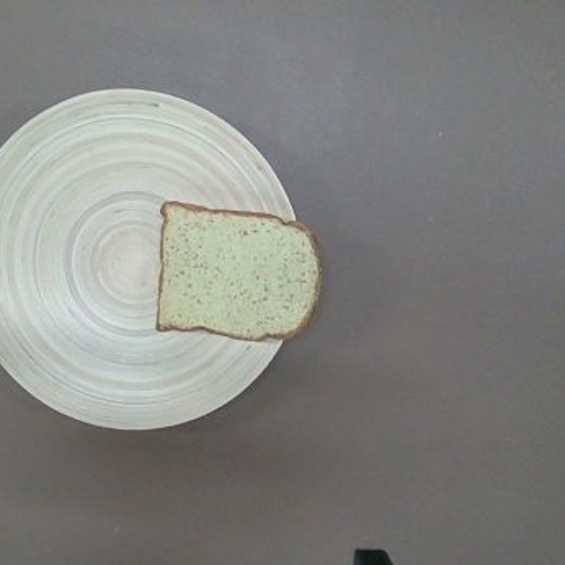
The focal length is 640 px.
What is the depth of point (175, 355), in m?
0.587
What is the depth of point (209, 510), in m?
0.632
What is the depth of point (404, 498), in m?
0.623
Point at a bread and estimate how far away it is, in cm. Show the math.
Pixel: (239, 270)
Edge pixels: (161, 264), (319, 283)
Apparent span = √((319 − 161)² + (283 − 264)²) = 159 px
True span ≈ 13.9 cm
Depth = focal length × true span / apparent span = 640 × 13.9 / 159 = 55.9 cm
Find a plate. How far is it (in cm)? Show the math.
Pixel: (61, 250)
Edge pixels: (107, 427), (141, 92)
Apparent span = √((141 − 107)² + (427 − 92)²) = 337 px
True span ≈ 29.9 cm
Depth = focal length × true span / apparent span = 640 × 29.9 / 337 = 56.8 cm
